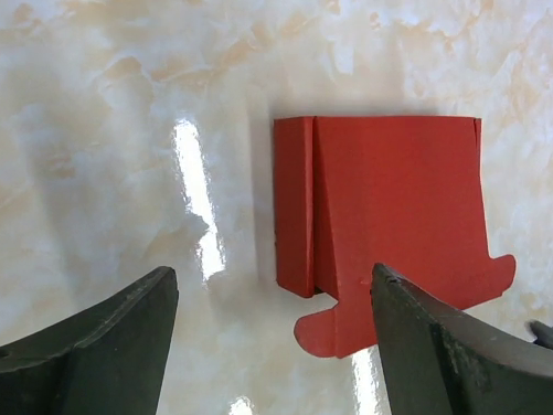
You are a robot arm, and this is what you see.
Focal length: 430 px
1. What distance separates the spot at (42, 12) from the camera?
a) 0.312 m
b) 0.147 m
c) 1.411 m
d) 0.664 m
b) 0.147 m
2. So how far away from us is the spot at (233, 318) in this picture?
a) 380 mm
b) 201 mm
b) 201 mm
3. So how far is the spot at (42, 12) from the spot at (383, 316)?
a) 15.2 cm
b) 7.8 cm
a) 15.2 cm
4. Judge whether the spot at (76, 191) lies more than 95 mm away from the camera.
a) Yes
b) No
a) Yes
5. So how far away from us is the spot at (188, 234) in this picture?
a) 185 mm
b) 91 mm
a) 185 mm
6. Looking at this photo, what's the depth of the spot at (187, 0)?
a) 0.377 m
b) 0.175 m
b) 0.175 m
